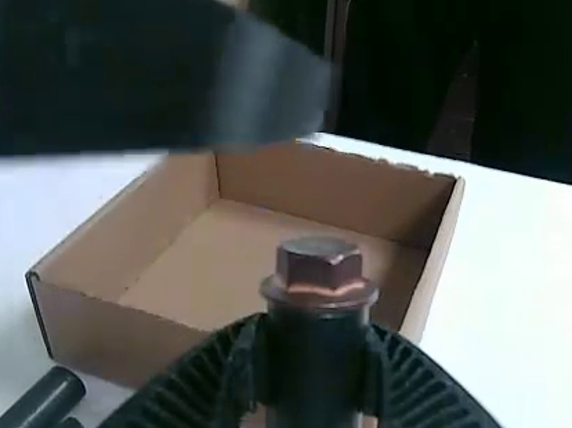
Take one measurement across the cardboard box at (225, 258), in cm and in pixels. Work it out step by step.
Physical size: about 19.0 cm
Edge pixels: (31, 291), (455, 221)
Size in pixels = sqrt((455 - 31)^2 + (291 - 221)^2) = 430 px
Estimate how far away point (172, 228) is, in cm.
34.8
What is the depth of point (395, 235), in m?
0.363
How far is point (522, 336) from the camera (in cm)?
31.4
